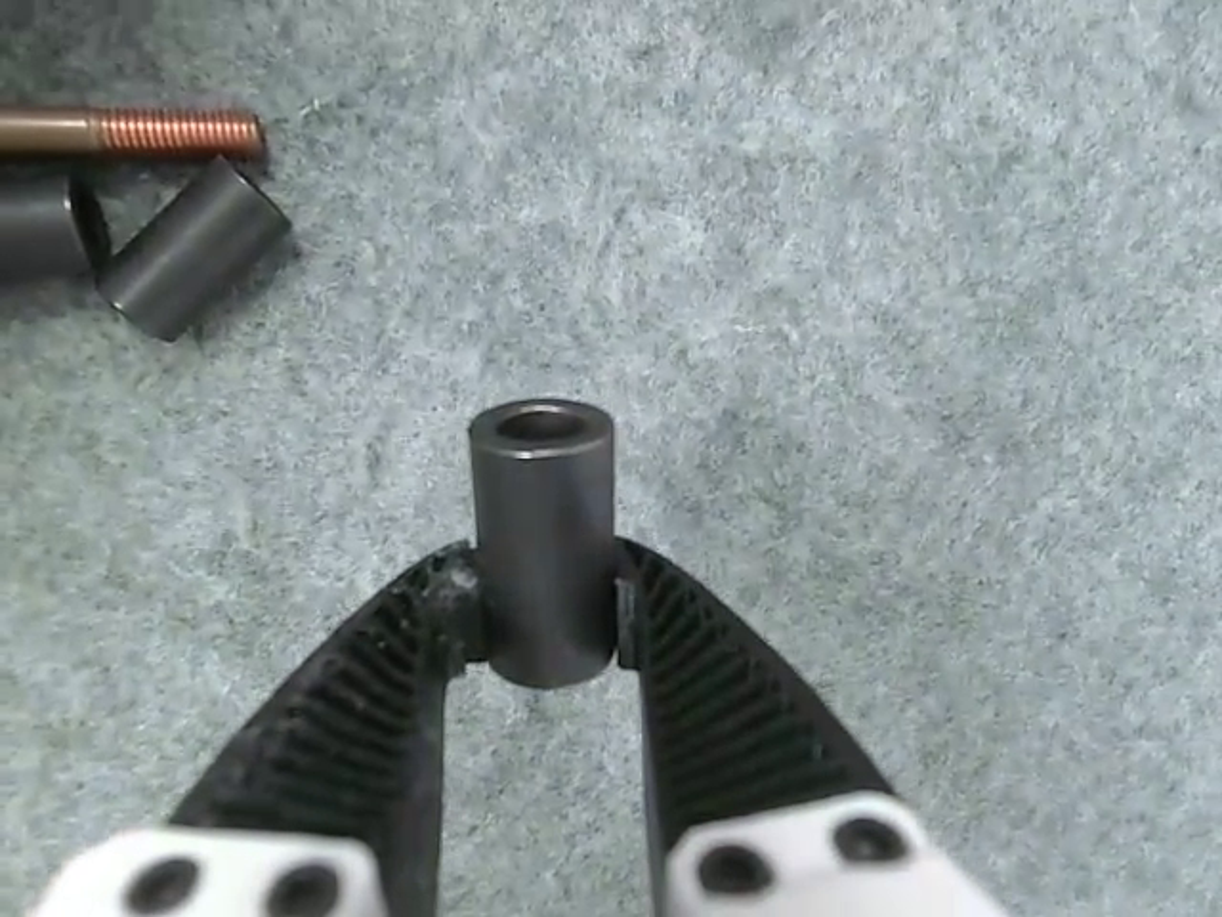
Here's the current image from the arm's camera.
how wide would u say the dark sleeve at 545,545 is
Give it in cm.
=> 1.9 cm.
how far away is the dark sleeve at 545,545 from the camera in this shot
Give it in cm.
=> 11.1 cm.
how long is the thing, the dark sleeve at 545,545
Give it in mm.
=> 40 mm.
